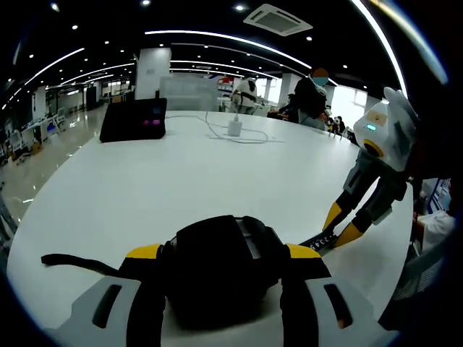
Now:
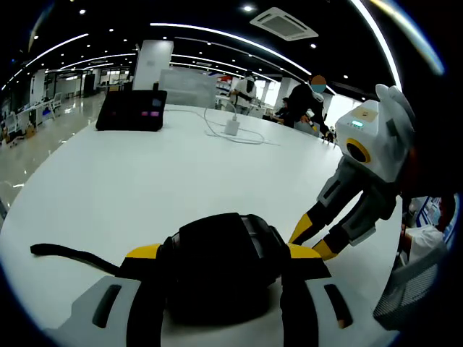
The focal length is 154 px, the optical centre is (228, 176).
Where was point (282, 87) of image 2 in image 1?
[284, 83]
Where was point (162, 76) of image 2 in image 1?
[162, 83]
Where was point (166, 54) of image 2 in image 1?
[165, 61]
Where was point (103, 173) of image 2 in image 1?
[108, 183]
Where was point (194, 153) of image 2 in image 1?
[198, 157]
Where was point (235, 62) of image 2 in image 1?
[234, 63]
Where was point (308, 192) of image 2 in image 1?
[315, 188]
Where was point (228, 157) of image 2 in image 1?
[231, 159]
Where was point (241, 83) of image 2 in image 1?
[243, 83]
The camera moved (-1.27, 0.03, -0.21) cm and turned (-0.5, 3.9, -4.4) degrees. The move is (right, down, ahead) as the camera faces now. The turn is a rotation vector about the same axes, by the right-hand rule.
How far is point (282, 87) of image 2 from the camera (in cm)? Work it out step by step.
In image 1: (284, 83)
Lens distortion: too large to triangulate
Depth by eye ≈ 508.3 cm
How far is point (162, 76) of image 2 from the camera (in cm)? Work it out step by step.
In image 1: (162, 83)
Lens distortion: too large to triangulate
Depth by eye ≈ 81.8 cm
